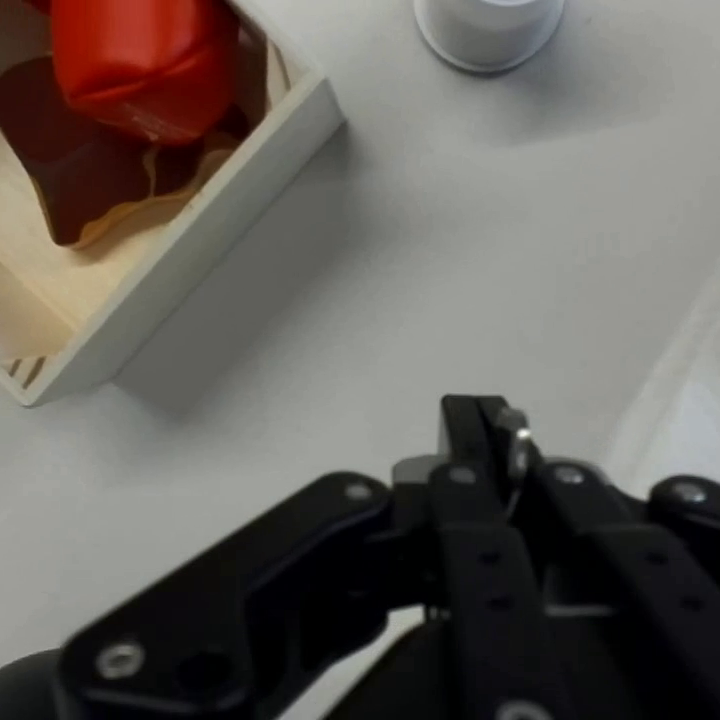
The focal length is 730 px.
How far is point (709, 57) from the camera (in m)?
0.244
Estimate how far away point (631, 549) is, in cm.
9.9
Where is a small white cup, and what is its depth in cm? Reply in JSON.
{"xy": [485, 33], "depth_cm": 22.4}
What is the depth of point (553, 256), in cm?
25.7
